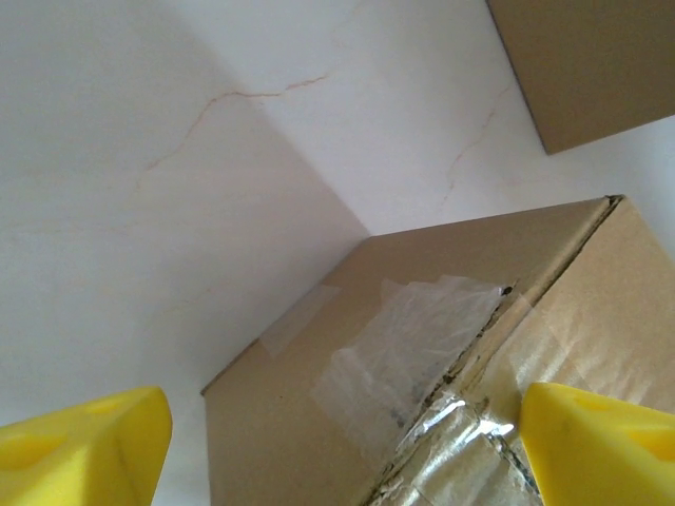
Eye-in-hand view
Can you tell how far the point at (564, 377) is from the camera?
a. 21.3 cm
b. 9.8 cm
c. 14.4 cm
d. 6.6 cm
b. 9.8 cm
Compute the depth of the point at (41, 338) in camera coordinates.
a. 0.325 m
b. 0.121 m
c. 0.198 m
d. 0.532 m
c. 0.198 m
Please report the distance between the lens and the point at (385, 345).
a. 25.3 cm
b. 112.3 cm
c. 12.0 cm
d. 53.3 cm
c. 12.0 cm
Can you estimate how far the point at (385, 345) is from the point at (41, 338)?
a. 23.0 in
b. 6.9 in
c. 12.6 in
b. 6.9 in
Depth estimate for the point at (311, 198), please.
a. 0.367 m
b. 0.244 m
b. 0.244 m
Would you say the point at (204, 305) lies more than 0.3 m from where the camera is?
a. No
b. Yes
a. No
